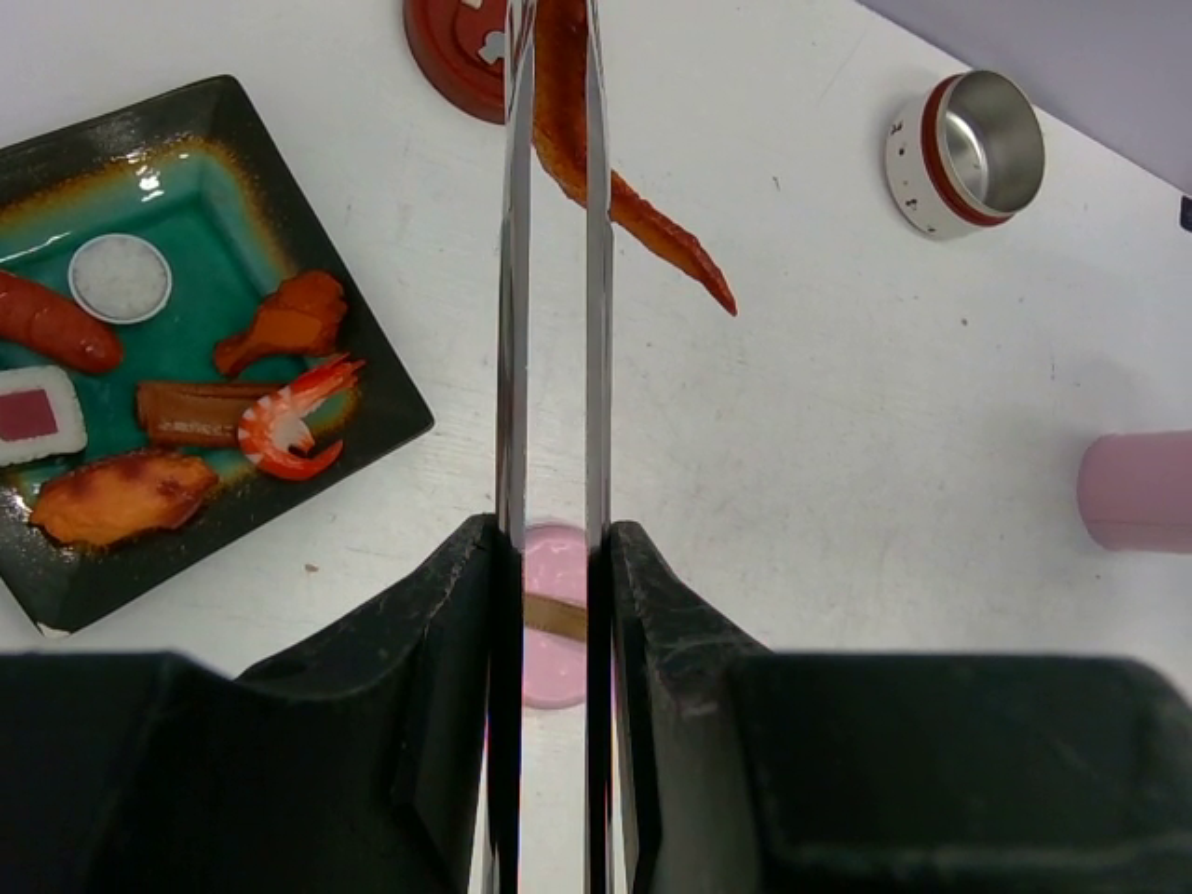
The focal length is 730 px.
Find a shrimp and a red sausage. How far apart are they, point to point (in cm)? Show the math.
Shrimp: at (270, 427), depth ≈ 35.9 cm
Red sausage: at (43, 321), depth ≈ 32.4 cm
Gap across the image ≈ 9.9 cm
Depth gap = 35.9 - 32.4 = 3.5 cm
Straight-line distance = sqrt(gap across the image^2 + depth gap^2) = sqrt(9.9^2 + 3.5^2) = 10.5 cm
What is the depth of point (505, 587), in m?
0.13
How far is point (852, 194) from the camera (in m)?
0.56
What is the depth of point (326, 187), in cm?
40.9
